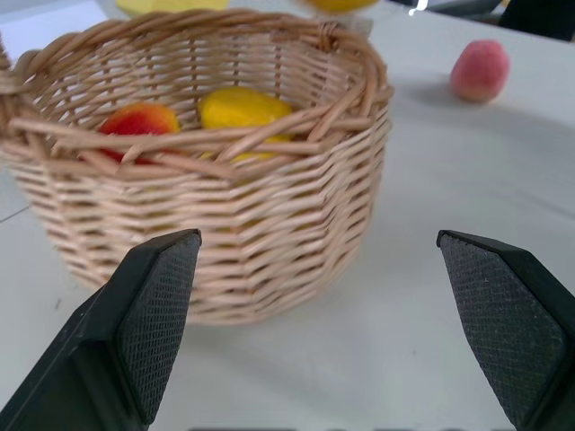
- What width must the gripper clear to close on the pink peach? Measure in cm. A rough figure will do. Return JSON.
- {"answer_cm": 6}
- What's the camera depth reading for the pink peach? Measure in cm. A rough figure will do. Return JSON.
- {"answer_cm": 38}
